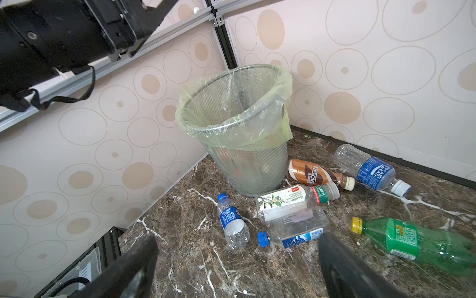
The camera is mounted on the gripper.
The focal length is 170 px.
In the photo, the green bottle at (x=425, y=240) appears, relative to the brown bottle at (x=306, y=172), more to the right.
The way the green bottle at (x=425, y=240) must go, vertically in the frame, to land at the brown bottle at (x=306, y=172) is up.
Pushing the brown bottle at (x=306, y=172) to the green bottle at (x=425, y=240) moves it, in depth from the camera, closer
